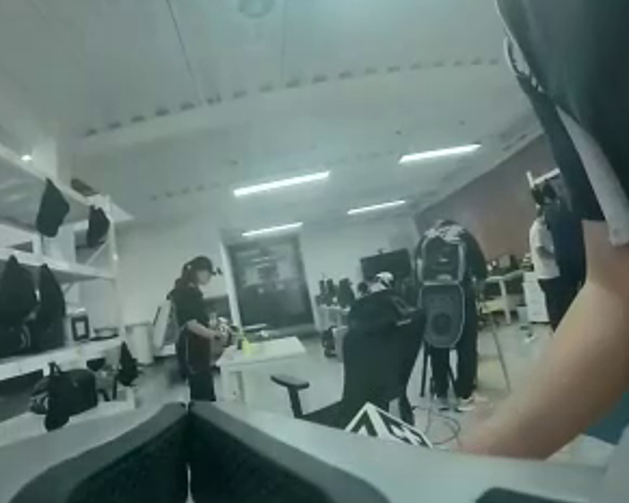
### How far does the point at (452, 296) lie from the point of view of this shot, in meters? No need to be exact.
It's roughly 2.94 m from the lens.

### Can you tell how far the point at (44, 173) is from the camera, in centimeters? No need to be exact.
That's 110 cm.

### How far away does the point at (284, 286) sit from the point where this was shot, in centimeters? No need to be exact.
558 cm from the camera.

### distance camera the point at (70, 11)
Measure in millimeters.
Maybe 1247 mm.

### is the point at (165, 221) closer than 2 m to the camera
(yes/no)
No.

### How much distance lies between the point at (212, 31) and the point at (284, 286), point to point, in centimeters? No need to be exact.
My estimate is 422 cm.

